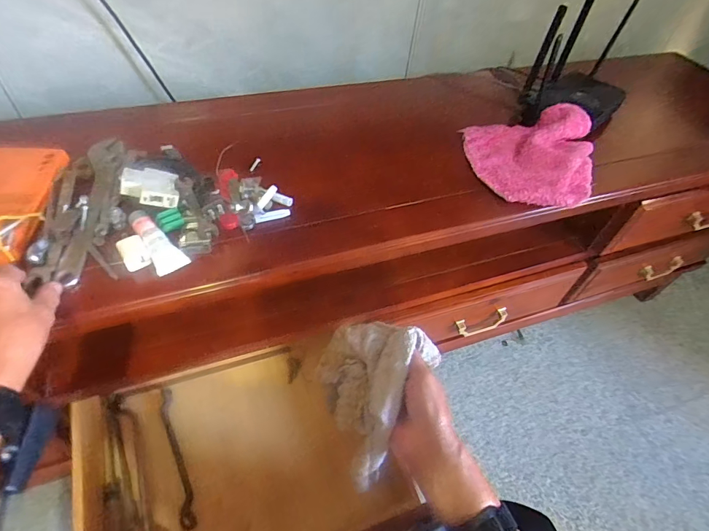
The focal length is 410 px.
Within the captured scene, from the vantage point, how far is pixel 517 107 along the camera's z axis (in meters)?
0.75

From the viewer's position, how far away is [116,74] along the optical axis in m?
0.76

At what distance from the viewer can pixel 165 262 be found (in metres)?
0.48

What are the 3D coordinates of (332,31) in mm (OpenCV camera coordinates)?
(-46, -482, 845)

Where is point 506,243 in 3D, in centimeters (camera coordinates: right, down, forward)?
(30.7, -4.3, 82.8)

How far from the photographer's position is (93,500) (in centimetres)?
55.8

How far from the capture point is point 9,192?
1.673ft

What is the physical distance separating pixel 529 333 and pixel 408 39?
2.636ft

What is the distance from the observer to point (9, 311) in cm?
35.3

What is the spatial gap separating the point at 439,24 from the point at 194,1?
49.3 centimetres

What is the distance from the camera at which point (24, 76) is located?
0.72 metres

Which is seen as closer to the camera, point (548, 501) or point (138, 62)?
point (138, 62)

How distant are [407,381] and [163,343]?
1.336 feet

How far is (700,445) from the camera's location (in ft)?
3.28

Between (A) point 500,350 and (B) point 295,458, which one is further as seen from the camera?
(A) point 500,350

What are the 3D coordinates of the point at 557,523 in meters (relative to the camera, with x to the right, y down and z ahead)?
(0.425, 0.539, 0.857)

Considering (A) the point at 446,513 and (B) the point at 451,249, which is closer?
(A) the point at 446,513

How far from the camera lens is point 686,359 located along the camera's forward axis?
1.13 meters

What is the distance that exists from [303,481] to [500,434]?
52.7 cm

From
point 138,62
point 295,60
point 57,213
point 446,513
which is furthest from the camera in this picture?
point 295,60

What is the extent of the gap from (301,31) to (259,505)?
86.9 cm

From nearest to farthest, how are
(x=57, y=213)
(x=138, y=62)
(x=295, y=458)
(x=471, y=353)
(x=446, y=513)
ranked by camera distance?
1. (x=446, y=513)
2. (x=57, y=213)
3. (x=295, y=458)
4. (x=138, y=62)
5. (x=471, y=353)

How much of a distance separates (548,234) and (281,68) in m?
0.65
